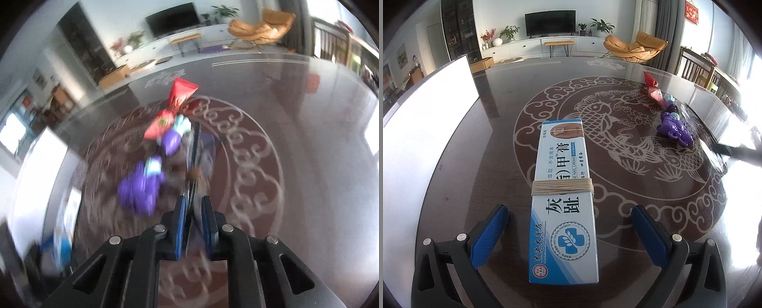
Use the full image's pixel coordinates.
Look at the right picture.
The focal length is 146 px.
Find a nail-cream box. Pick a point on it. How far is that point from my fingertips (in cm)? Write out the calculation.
Where the fingertips would meet: at (568, 201), depth ≈ 13.1 cm
Nail-cream box: at (564, 198), depth ≈ 9.3 cm
Ahead = object depth − fingertip depth = 9.3 − 13.1 = -3.8 cm
Right of the fingertips ≈ -0.3 cm
Down from the fingertips ≈ -1.2 cm
Distance = √(ahead² + right² + down²) = √((-3.8)² + (-0.3)² + (-1.2)²) = 4.0 cm
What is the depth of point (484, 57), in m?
1.91
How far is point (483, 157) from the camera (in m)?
0.15
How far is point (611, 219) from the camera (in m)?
0.11
